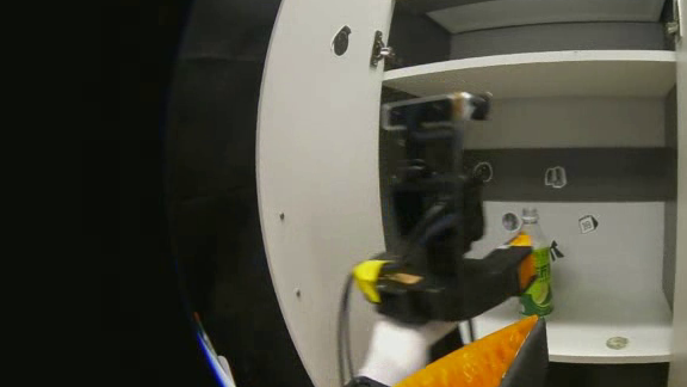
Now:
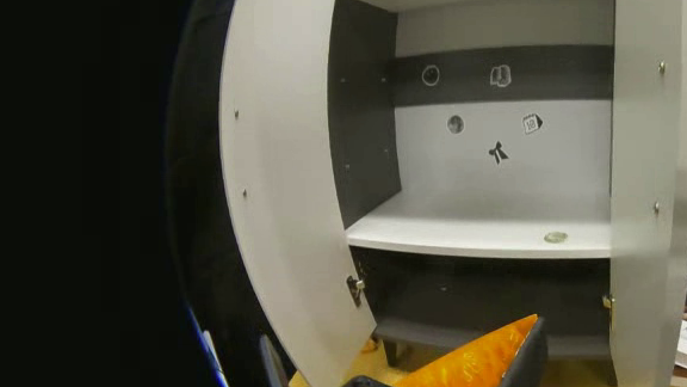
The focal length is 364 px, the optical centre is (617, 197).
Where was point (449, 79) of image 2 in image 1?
[502, 177]
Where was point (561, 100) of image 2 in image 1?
[616, 202]
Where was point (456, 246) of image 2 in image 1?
hidden
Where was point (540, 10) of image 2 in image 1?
[592, 109]
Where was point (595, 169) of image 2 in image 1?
[651, 268]
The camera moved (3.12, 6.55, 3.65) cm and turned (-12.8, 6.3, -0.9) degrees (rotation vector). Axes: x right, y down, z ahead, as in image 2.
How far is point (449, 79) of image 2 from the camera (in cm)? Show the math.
Same point in image 1: (502, 177)
Lens distortion: too large to triangulate
Estimated depth: about 66.7 cm
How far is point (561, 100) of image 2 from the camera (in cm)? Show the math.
Same point in image 1: (616, 202)
Lens distortion: too large to triangulate
Estimated depth: about 70.4 cm
